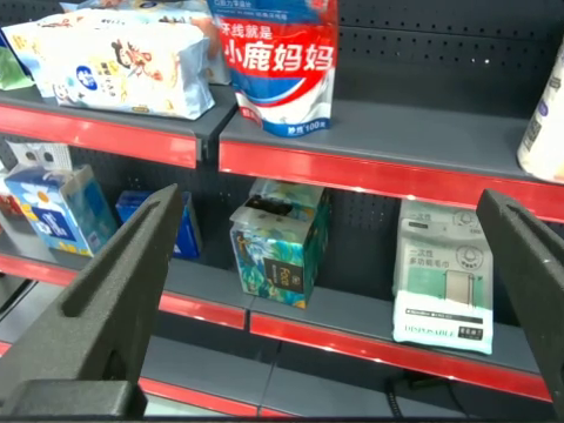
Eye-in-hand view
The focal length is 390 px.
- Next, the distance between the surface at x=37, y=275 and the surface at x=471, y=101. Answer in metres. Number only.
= 0.896
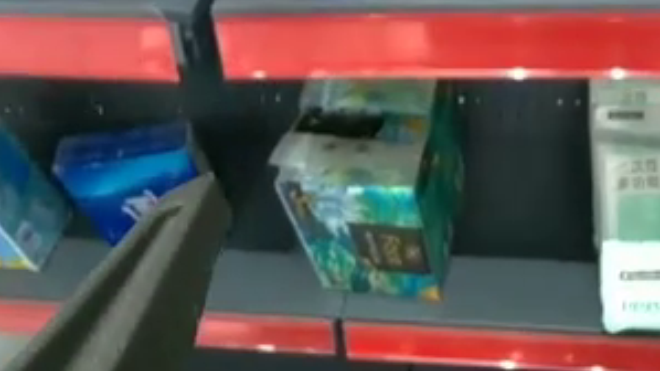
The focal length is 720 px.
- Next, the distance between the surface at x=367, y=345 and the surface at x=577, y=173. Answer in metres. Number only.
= 0.315
